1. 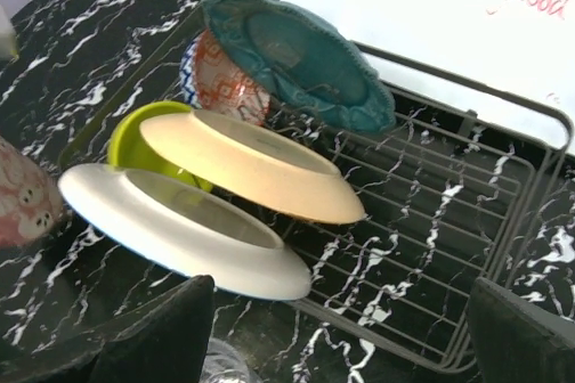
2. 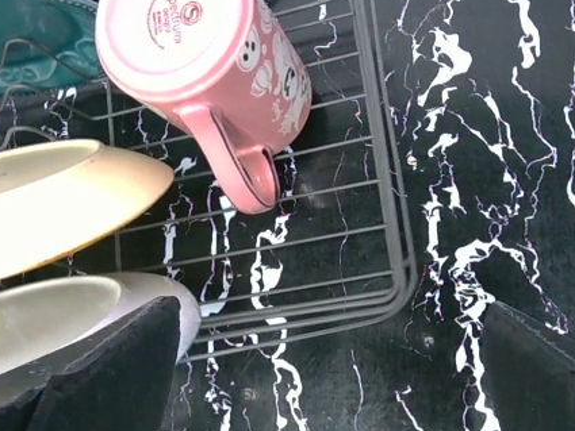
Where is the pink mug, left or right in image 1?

Left.

